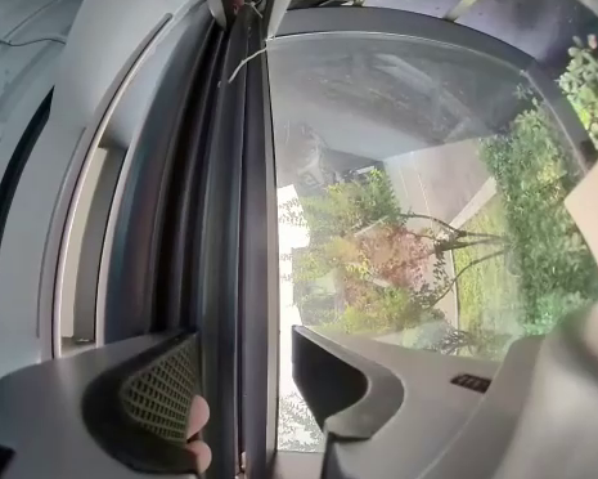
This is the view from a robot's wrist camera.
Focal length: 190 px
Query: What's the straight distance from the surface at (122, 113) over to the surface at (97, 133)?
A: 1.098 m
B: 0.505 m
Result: B
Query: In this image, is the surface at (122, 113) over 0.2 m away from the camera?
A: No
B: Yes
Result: B
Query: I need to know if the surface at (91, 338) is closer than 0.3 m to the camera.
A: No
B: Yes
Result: A
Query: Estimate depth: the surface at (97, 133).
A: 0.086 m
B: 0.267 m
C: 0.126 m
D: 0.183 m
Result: C
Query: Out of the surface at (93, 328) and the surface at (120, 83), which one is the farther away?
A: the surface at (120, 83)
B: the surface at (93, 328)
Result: B
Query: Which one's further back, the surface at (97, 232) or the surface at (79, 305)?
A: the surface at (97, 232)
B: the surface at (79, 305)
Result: A
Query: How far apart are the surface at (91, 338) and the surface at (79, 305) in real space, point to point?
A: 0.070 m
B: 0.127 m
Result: B
